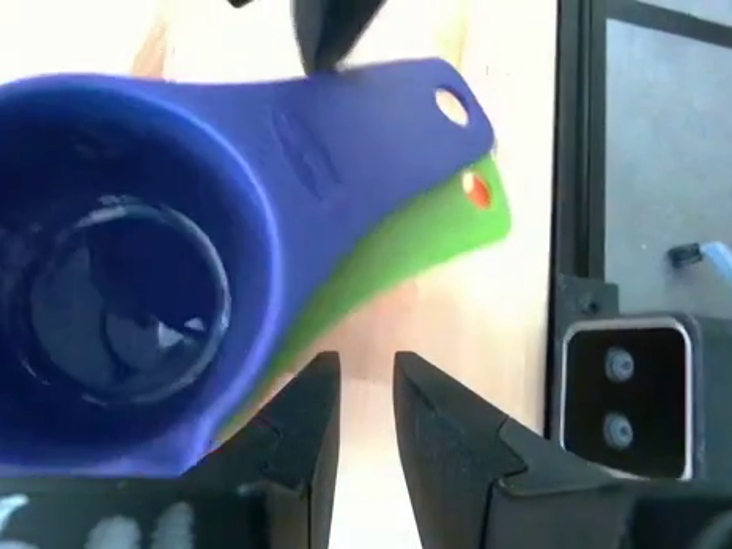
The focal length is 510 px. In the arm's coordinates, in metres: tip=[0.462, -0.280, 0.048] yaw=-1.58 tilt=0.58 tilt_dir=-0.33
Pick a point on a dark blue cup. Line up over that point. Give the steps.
Dark blue cup: at (107, 222)
Where the gripper would land: (327, 381)
Error right in the picture ≈ -0.062 m
Error up in the picture ≈ 0.039 m
Picture right, in the arm's axes = (cos(yaw), sin(yaw)) = (cos(-1.58), sin(-1.58)) = (-0.009, -1.000)
Picture up, in the arm's axes = (-sin(yaw), cos(yaw)) = (1.000, -0.009)
Move = error right * picture right + error up * picture up = -0.062 * (-0.009, -1.000) + 0.039 * (1.000, -0.009) = (0.040, 0.062) m
Goal = tip + move = (0.462, -0.280) + (0.040, 0.062) = (0.502, -0.218) m
Length of the move = sqrt(0.040^2 + 0.062^2) = 0.074 m
Lined up before moving (within 0.02 m)? 0.074 >= 0.02, so no
